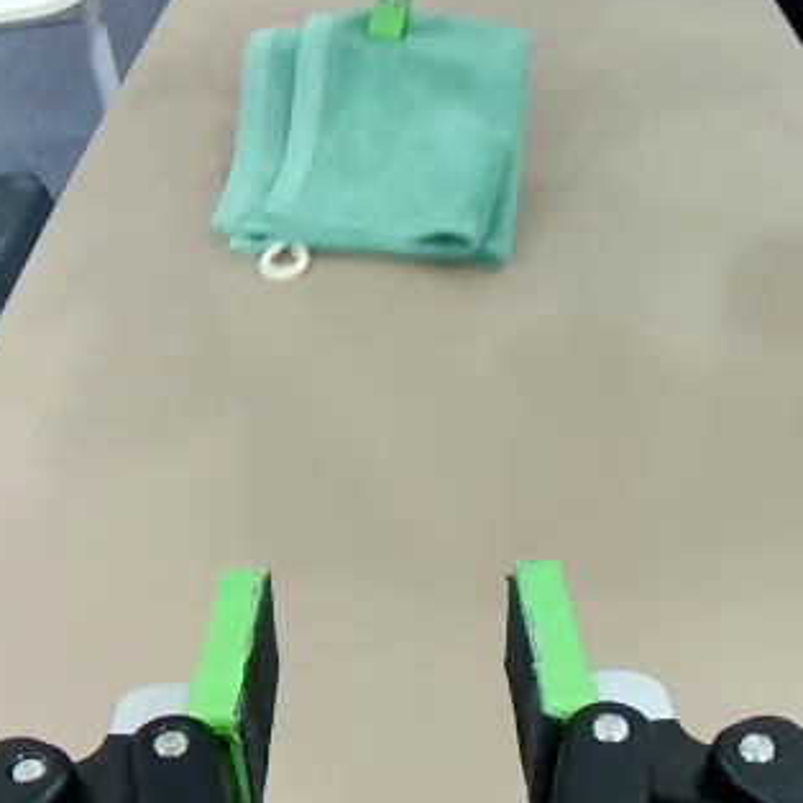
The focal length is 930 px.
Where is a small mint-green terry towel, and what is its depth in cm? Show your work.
Location: (379, 144)
Opposite edges: (238, 128), (521, 142)
Span in the image = sqrt((521 - 238)^2 + (142 - 128)^2) = 283 px
Actual span: about 18.7 cm
Depth = focal length * actual span / span in the image = 930 * 18.7 / 283 = 61.5 cm
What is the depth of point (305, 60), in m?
0.58
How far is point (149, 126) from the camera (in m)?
0.70
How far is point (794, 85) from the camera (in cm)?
70.5
